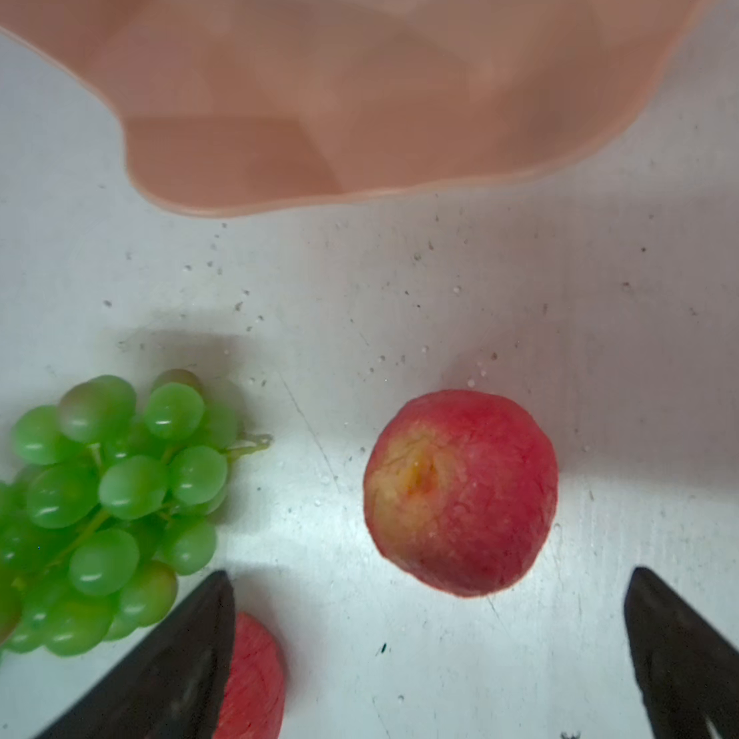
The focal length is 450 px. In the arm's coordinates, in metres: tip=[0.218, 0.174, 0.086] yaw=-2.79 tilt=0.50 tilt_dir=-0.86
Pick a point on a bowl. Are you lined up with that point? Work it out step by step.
Bowl: at (303, 71)
Going straight down, the gripper lands at: (436, 546)
Offset right in the picture ≈ -0.051 m
Offset up in the picture ≈ 0.136 m
Picture right, in the arm's axes = (cos(yaw), sin(yaw)) = (cos(-2.79), sin(-2.79)) = (-0.939, -0.344)
Picture up, in the arm's axes = (-sin(yaw), cos(yaw)) = (0.344, -0.939)
Move = offset right × picture right + offset up × picture up = -0.051 × (-0.939, -0.344) + 0.136 × (0.344, -0.939) = (0.095, -0.110) m
New position = tip + move = (0.218, 0.174) + (0.095, -0.110) = (0.313, 0.064) m
Distance to move = √(0.095² + (-0.110)²) = 0.145 m
Lined up (within 0.02 m)? 0.145 ≥ 0.02, so no
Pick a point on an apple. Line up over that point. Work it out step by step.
Apple: at (463, 469)
Going straight down, the gripper lands at: (436, 546)
Offset right in the picture ≈ 0.007 m
Offset up in the picture ≈ 0.018 m
Picture right, in the arm's axes = (cos(yaw), sin(yaw)) = (cos(-2.79), sin(-2.79)) = (-0.939, -0.344)
Picture up, in the arm's axes = (-sin(yaw), cos(yaw)) = (0.344, -0.939)
Move = offset right × picture right + offset up × picture up = 0.007 × (-0.939, -0.344) + 0.018 × (0.344, -0.939) = (0.000, -0.019) m
New position = tip + move = (0.218, 0.174) + (0.000, -0.019) = (0.218, 0.155) m
Distance to move = √(0.000² + (-0.019)²) = 0.019 m
Already lined up (within 0.02 m)? 0.019 < 0.02, so yes
